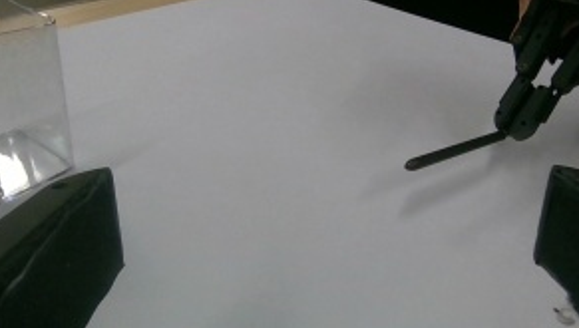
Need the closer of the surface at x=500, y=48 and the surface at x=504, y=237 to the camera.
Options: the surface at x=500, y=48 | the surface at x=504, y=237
the surface at x=504, y=237
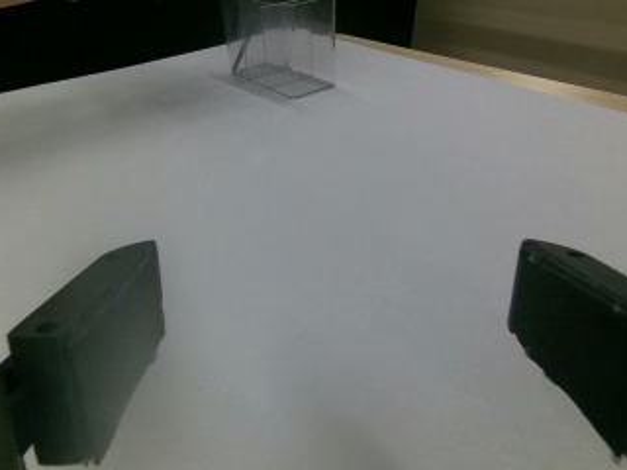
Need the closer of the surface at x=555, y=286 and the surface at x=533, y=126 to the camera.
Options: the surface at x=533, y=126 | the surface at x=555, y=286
the surface at x=555, y=286
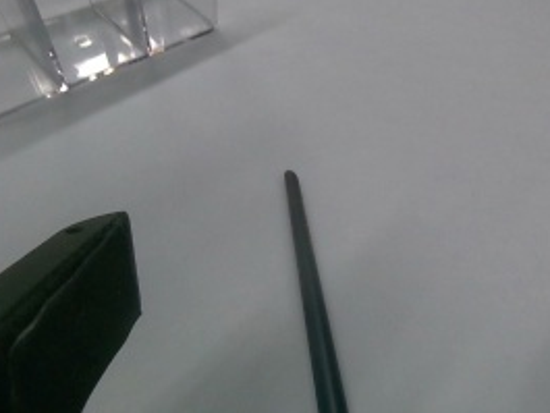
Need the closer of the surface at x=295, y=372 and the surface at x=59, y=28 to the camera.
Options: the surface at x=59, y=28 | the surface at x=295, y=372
the surface at x=295, y=372
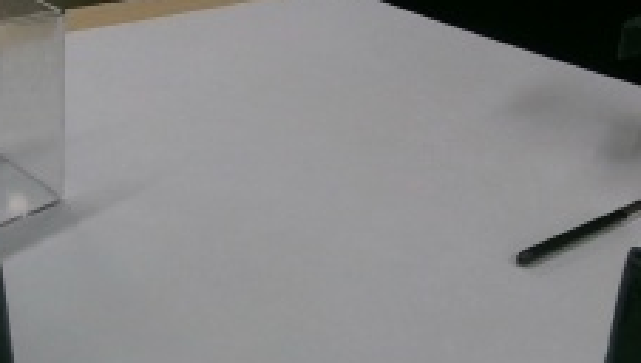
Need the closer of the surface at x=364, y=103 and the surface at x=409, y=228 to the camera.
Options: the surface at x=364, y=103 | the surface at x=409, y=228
the surface at x=409, y=228
